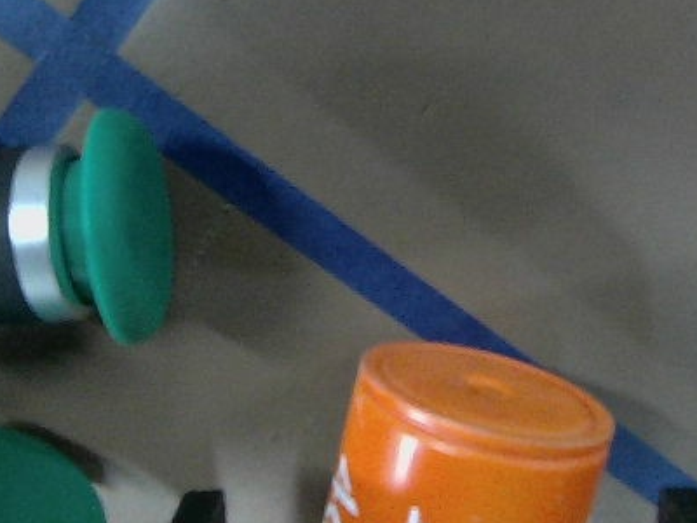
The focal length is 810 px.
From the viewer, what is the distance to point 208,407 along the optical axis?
166mm

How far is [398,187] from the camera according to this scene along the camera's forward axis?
0.524 ft

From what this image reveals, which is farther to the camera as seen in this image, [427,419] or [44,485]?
[44,485]

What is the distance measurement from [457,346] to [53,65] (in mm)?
94

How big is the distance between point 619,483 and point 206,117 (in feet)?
0.390

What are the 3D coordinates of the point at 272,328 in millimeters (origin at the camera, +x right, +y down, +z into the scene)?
(-15, 13, 164)

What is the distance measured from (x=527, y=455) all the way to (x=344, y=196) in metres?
0.061

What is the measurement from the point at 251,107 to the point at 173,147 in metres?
0.017

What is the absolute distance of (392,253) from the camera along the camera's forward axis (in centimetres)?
16.3

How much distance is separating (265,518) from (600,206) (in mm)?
95

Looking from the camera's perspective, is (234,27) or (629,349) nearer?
(234,27)

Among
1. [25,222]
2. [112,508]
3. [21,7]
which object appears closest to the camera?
[25,222]

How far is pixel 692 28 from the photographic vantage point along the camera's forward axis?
15.7cm

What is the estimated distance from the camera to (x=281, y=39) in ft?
0.496

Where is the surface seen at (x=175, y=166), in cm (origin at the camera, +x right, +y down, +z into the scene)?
(-3.3, -1.8, 15.5)

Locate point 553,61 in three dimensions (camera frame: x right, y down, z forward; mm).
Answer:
(41, -40, 157)

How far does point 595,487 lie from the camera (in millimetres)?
138

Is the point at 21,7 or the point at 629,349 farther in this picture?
the point at 629,349

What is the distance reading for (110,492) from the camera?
168mm

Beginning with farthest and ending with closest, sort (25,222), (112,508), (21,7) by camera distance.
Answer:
(112,508) → (21,7) → (25,222)

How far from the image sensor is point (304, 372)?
0.546 ft

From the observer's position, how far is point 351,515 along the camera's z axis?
0.456 feet

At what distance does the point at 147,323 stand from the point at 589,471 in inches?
3.02
